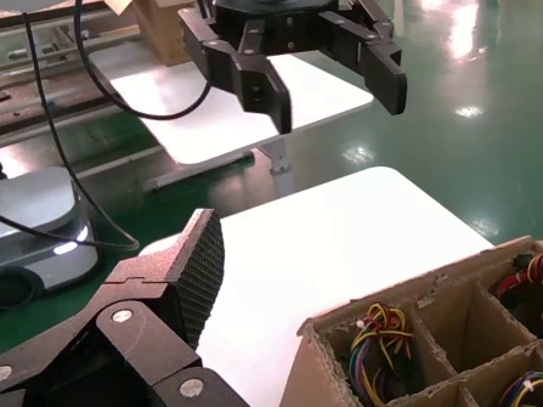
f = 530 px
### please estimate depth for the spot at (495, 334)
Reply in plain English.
That's 48.1cm.

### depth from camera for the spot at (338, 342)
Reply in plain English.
It's about 48.4cm away.

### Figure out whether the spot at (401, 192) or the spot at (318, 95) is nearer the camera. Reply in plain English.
That's the spot at (401, 192).

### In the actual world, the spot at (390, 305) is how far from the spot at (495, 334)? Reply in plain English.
About 10.5cm.

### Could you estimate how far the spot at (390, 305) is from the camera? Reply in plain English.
About 48.9cm.

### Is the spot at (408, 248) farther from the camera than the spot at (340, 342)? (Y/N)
Y.

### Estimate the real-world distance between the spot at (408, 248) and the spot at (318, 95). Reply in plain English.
I get 81.2cm.

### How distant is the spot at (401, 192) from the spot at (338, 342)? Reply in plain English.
~64.7cm

